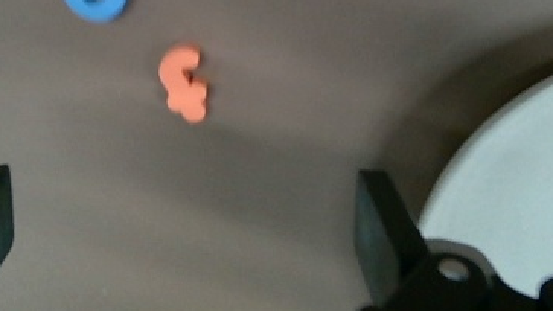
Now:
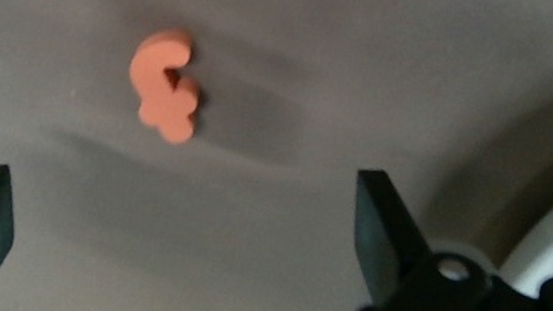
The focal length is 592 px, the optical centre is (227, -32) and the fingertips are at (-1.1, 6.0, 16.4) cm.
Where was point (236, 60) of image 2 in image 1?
[233, 61]
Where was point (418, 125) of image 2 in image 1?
[365, 93]
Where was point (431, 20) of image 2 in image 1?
[369, 21]
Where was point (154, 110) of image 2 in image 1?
[177, 100]
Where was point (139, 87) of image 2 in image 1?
[166, 84]
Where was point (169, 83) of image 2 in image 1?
[186, 80]
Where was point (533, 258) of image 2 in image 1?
[456, 167]
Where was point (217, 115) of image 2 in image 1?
[220, 101]
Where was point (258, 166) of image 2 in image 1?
[253, 136]
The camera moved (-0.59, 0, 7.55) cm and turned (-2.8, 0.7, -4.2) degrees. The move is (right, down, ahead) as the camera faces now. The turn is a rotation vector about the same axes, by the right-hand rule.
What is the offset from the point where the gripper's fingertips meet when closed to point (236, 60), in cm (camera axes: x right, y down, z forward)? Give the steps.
In image 1: (233, 61)
Lens distortion: small
Corrected for the turn = (233, 61) rotated by (2.8, -0.7, 4.2) degrees = (220, 32)
Parallax in y = 32 - 60 = -28 px
Pixels from centre = 32 - (-32) = 64 px
Depth = (focal length * move down - pixels from centre * move ahead) / parallax = (592 * 0 - 64 * 7.55) / (-28) = (0 - 483.2) / (-28) = -483.2 / (-28) = 17.3 cm
Right of the camera = (x - centre x) * depth / focal length = (236 - 227) * 17.3 / 592 = 0.3 cm
Down from the camera = (y - centre y) * depth / focal length = (60 - (-32)) * 17.3 / 592 = 2.7 cm
From the fingertips = (right, down, depth) - fingertips = (0.3, 2.7, 17.3) - (-1.1, 6.0, 16.4) = (1.4, -3.3, 0.9) cm
If I closed now, would that point be between the fingertips? no
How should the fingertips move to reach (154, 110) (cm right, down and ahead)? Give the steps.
In image 1: (177, 100)
Lens distortion: small
Corrected for the turn = (177, 100) rotated by (2.8, -0.7, 4.2) degrees = (162, 66)
Parallax in y = 66 - 110 = -44 px
Pixels from centre = 66 - (-32) = 98 px
Depth = (focal length * move down - pixels from centre * move ahead) / parallax = (592 * 0 - 98 * 7.55) / (-44) = (0 - 739.9) / (-44) = -739.9 / (-44) = 16.8 cm
Right of the camera = (x - centre x) * depth / focal length = (154 - 227) * 16.8 / 592 = -2.1 cm
Down from the camera = (y - centre y) * depth / focal length = (110 - (-32)) * 16.8 / 592 = 4.0 cm
From the fingertips = (right, down, depth) - fingertips = (-2.1, 4.0, 16.8) - (-1.1, 6.0, 16.4) = (-1.0, -2.0, 0.4) cm
If I closed now, would that point be between the fingertips? no
